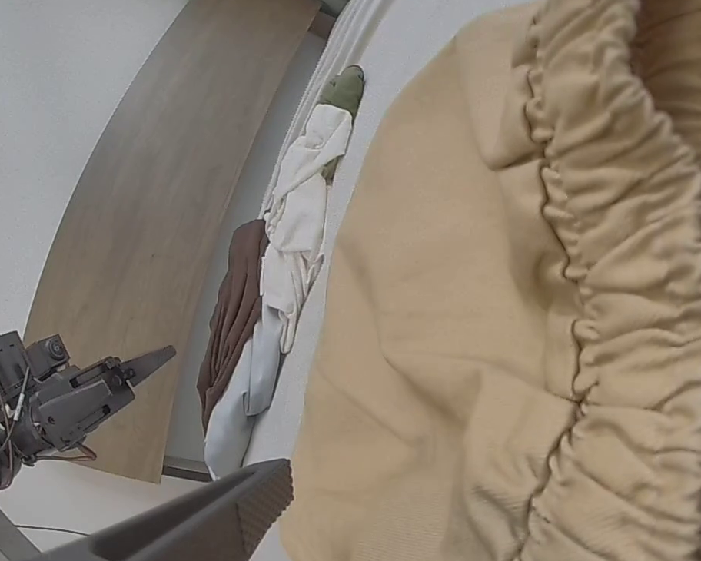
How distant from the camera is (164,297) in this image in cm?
97.7

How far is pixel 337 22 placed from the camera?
47.10 inches

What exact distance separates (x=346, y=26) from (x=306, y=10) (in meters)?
0.413

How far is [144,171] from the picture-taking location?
3.309 ft

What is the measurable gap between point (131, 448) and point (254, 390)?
658mm

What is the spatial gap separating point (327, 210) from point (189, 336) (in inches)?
27.77

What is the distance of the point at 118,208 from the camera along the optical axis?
38.46 inches

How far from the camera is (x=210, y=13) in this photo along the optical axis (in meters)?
1.123

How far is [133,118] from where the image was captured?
1.018 m

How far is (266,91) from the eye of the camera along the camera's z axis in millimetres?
1140

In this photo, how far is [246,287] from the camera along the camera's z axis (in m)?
0.537

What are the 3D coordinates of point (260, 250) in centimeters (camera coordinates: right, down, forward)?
(-12.2, -3.9, 55.2)

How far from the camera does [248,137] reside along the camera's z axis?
1102 millimetres

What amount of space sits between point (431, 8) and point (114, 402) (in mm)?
488

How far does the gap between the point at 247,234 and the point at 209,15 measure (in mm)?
943

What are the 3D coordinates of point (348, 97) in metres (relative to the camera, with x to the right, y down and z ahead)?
(-0.010, -0.218, 0.464)

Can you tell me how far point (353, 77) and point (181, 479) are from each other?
95.5cm

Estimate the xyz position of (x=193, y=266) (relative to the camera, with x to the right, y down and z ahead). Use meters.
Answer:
(-0.392, -0.033, 1.008)
